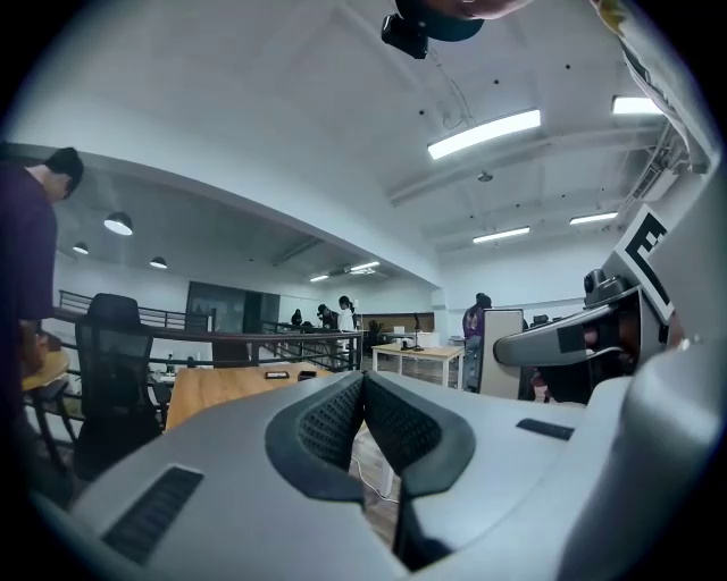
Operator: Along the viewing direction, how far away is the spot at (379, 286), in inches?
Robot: 261.4in.
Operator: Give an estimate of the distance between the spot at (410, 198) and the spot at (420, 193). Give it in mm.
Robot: 227mm.
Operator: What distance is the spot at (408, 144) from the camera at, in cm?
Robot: 223.1cm.
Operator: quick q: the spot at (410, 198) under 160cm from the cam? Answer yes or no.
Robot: No.
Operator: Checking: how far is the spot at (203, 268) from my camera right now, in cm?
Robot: 448.5cm.
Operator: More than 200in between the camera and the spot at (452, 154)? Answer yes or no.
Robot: No.
